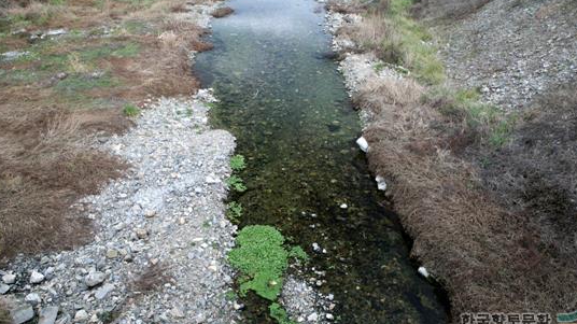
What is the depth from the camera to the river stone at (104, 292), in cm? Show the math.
Edge pixels: (94, 298), (113, 285)
Physical size parallel to the image plane ≈ 41.7 cm
Size in pixels = √((113 - 94)² + (298 - 285)²) = 23 px
Focal length ≈ 390 px
Depth = focal length × physical size / size in pixels = 390 × 41.7 / 23 = 707.1 cm
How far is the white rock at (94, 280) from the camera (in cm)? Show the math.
Edge pixels: (84, 279), (105, 279)
Physical size parallel to the image plane ≈ 38.3 cm
Size in pixels = 105 - 84 = 21 px
Depth = focal length × physical size / size in pixels = 390 × 38.3 / 21 = 711.3 cm
